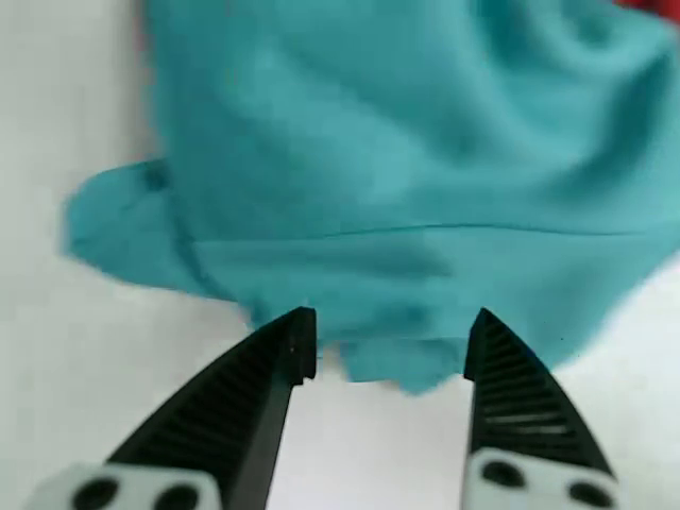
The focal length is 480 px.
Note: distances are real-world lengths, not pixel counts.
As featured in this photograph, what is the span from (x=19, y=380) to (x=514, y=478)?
19.2 cm

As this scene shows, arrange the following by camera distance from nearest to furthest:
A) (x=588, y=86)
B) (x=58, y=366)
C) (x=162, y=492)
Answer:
(x=162, y=492) < (x=588, y=86) < (x=58, y=366)

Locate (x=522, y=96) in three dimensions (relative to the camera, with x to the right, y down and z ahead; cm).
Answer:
(5.5, -4.3, 13.7)

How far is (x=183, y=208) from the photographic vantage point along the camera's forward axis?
0.523 feet

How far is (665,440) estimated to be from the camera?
0.567 feet

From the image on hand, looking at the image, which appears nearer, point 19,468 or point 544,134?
point 544,134

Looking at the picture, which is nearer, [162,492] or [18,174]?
[162,492]

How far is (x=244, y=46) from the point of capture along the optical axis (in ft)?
0.427

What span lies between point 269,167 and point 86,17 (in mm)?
72

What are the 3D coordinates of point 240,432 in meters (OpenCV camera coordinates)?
(-0.015, 0.032, 0.085)

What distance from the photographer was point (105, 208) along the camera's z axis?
0.162 metres

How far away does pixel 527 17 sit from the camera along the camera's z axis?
12.7 cm

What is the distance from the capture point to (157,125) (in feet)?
0.492

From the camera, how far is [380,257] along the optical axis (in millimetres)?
157

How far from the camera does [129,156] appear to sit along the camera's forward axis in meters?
0.160

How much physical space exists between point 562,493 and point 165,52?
140 mm

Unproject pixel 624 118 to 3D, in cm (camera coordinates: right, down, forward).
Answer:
(8.3, -3.7, 13.7)

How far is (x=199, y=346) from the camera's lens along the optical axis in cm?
18.1

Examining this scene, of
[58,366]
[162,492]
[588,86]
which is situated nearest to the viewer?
[162,492]

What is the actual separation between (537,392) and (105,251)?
139 millimetres

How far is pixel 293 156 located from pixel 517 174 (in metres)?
0.066

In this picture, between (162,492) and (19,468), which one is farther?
(19,468)

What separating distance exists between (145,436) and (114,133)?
4.27 inches
